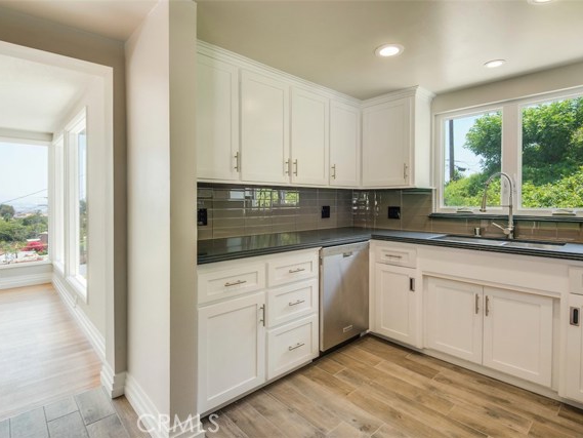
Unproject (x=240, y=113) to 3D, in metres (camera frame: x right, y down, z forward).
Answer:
(-0.35, -0.72, 2.12)

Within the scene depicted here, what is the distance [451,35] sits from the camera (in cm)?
184

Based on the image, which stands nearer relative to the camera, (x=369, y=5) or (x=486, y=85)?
(x=369, y=5)

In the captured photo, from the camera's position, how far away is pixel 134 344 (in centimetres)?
184

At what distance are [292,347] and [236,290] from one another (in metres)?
0.63

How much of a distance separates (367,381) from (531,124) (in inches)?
92.1

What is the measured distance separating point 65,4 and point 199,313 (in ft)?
5.28

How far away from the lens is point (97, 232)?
2.44m

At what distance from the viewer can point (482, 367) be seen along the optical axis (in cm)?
215

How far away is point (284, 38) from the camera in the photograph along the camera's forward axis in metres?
1.86

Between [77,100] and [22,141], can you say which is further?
[22,141]

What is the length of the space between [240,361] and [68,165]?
3262 millimetres

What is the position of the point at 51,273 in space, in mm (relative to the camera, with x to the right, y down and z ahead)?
(-3597, 815, 4621)

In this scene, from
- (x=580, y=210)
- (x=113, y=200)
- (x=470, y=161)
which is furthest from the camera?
(x=470, y=161)

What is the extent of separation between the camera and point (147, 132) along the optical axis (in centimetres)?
163

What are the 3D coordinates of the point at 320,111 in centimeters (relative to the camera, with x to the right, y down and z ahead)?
(25, -93, 270)

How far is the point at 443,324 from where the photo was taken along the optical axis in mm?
2287

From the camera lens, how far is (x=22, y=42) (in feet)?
4.97

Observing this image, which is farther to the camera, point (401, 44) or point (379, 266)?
point (379, 266)

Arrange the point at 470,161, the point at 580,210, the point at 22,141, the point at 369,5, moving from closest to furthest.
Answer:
the point at 369,5 < the point at 580,210 < the point at 470,161 < the point at 22,141

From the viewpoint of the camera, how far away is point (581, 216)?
223 cm

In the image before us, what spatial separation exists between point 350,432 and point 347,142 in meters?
2.31

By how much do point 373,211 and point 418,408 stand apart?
197 centimetres
